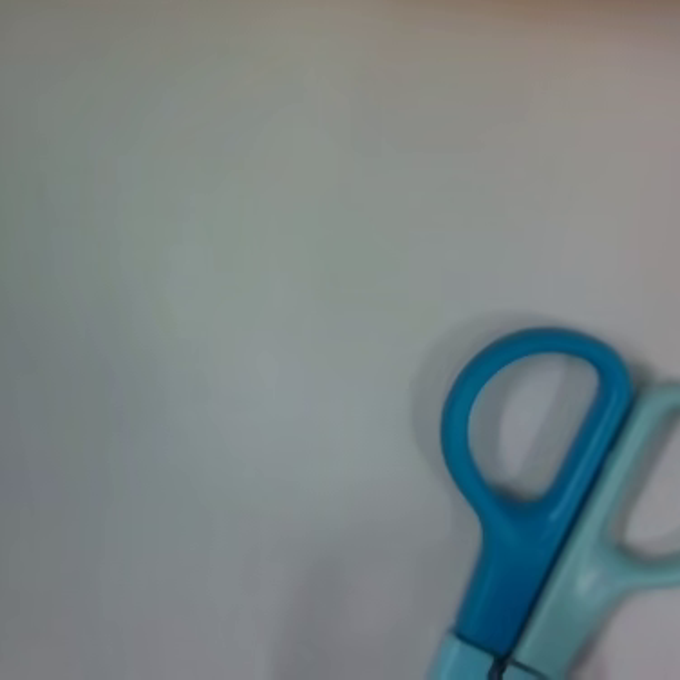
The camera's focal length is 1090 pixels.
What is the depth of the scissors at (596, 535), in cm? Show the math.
Physical size ≈ 5.0 cm
Endpoints: (591, 640), (606, 345)
Apparent size = √((606 − 591)² + (640 − 345)²) = 295 px
Depth = focal length × physical size / apparent size = 1090 × 5.0 / 295 = 18.5 cm
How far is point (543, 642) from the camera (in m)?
0.185
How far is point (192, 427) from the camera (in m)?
0.197
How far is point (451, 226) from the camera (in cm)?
19.2
